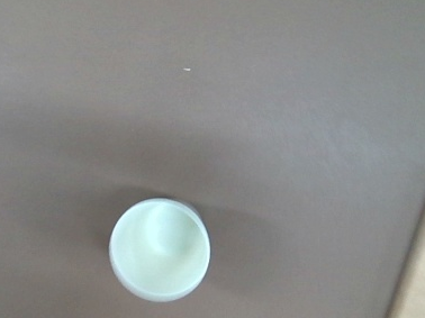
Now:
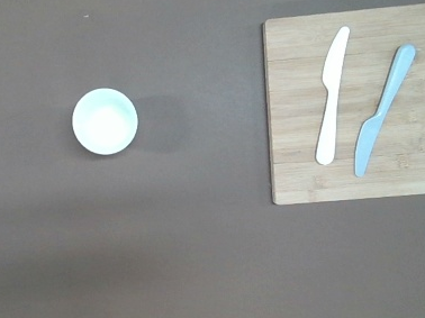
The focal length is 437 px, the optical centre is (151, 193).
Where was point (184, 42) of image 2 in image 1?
[314, 155]
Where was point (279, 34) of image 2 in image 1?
out of view
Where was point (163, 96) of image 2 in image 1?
[254, 217]
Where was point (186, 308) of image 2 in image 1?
out of view
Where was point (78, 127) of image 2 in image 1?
[118, 235]
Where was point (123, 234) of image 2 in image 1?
out of view
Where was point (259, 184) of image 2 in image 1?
out of view
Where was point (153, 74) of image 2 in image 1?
[251, 183]
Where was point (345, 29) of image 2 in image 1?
out of view
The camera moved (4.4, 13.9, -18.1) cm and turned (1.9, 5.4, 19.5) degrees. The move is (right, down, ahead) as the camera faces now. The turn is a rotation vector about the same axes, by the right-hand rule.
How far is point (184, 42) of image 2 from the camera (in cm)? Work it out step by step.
In image 1: (314, 155)
Lens distortion: small
Corrected for the turn = (314, 155) rotated by (-1.9, -5.4, -19.5) degrees = (250, 126)
Parallax in y = 126 − 42 = 84 px
Pixels from centre = 126 − 193 = -67 px
Depth = (focal length × move down − pixels from centre × move ahead) / parallax = (437 × 13.9 − (-67) × (-18.1)) / 84 = (6074.3 − 1212.7) / 84 = 4861.6 / 84 = 57.9 cm
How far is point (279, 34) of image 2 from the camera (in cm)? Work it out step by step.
In image 1: out of view, so can't triangulate
Depth ≈ 55.0 cm
